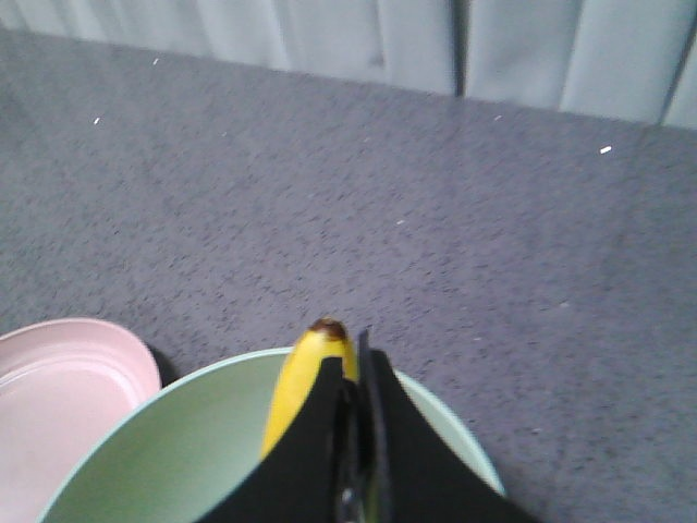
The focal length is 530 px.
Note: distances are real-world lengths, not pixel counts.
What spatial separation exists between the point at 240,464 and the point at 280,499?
23.9 cm

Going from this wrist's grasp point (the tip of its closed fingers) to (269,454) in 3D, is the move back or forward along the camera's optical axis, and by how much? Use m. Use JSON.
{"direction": "back", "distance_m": 0.039}

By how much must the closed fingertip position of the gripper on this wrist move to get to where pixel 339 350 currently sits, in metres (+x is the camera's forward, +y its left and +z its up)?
(0.112, 0.006, -0.011)

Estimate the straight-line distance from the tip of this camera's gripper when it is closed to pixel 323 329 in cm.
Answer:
11.7

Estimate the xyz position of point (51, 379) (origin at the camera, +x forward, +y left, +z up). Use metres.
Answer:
(0.384, 0.208, -0.093)

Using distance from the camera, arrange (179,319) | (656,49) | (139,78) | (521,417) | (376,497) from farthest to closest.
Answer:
(139,78), (656,49), (179,319), (521,417), (376,497)

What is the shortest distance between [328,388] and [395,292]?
311 millimetres

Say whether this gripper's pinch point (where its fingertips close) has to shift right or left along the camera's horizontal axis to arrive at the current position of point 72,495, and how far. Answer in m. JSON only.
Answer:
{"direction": "left", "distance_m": 0.120}

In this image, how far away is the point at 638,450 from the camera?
0.982ft

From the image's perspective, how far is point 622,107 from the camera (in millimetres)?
503

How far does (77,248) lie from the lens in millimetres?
497

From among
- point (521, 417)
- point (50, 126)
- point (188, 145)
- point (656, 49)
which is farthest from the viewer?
point (50, 126)

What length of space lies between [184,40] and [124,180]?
277 millimetres

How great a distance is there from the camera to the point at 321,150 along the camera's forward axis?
0.551 metres

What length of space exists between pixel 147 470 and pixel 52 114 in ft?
1.936

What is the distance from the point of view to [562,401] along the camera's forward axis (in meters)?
0.326

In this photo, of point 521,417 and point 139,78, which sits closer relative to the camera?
point 521,417

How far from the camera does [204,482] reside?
27.9 centimetres

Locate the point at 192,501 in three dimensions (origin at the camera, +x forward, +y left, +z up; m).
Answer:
(0.276, 0.078, -0.129)

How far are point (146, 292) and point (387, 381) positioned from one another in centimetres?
38.3

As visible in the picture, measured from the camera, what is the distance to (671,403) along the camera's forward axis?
1.034 feet

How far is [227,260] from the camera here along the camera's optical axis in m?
0.454

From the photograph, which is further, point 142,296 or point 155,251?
point 155,251

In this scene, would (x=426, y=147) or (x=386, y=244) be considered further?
(x=426, y=147)

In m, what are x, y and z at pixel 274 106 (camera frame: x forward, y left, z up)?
(0.628, 0.082, 0.167)

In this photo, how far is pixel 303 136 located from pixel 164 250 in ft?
0.636

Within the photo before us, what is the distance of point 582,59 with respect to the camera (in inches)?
19.36
